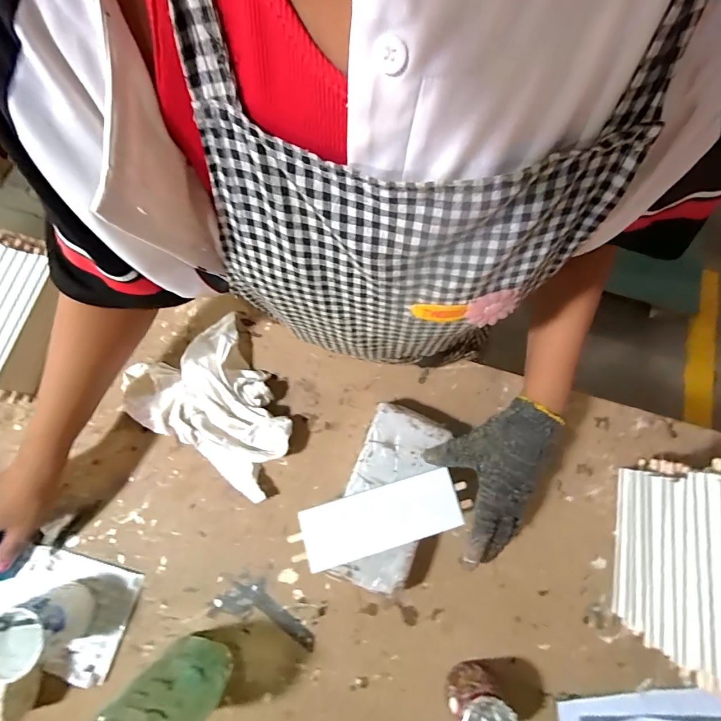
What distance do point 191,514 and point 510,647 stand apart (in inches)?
17.09

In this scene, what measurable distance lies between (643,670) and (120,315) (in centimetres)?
73.8

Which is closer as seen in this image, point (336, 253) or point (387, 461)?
point (336, 253)

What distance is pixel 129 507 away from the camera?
20.48 inches

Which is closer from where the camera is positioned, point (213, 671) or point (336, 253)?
point (336, 253)

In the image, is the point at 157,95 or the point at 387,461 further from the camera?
the point at 387,461

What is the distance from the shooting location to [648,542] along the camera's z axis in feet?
1.459

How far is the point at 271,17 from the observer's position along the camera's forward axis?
0.151 meters

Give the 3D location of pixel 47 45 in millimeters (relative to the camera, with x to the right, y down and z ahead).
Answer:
(-145, -146, 178)

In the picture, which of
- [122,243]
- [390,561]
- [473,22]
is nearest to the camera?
[473,22]

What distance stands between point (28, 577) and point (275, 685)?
1.122ft

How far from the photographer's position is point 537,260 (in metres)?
0.246

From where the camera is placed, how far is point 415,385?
1.786 feet

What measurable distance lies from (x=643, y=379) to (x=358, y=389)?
4.688ft

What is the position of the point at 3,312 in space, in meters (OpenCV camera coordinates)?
(-0.458, -0.062, 0.505)

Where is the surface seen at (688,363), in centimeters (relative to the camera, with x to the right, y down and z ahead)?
(123.3, 1.0, 141.0)

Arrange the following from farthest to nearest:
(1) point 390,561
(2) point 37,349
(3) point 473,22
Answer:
(2) point 37,349
(1) point 390,561
(3) point 473,22

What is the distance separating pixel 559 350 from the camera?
1.299 feet

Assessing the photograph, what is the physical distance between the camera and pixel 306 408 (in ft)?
1.764

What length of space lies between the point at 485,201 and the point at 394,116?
6.3 centimetres

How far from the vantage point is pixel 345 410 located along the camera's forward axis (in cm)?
53.4

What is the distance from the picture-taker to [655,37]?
0.497 ft

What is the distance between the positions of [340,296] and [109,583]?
0.489 meters
